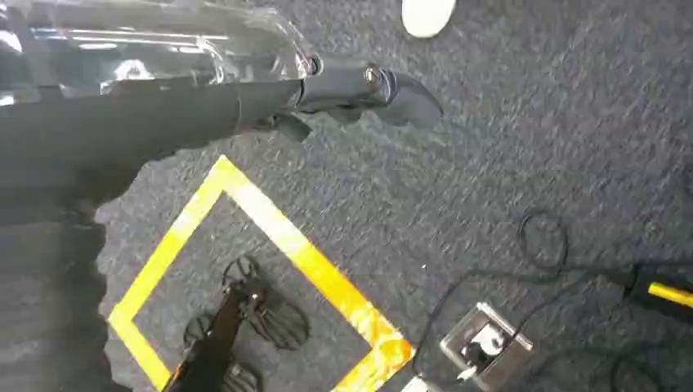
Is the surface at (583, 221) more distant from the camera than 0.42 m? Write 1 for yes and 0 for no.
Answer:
1
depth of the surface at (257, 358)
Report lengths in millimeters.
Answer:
743 mm
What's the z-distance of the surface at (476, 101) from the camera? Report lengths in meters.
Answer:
0.613 m
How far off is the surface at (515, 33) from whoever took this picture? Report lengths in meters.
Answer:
0.593 m
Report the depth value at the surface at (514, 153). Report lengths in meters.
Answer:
0.594 m
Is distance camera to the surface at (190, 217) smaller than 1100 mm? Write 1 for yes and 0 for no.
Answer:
1
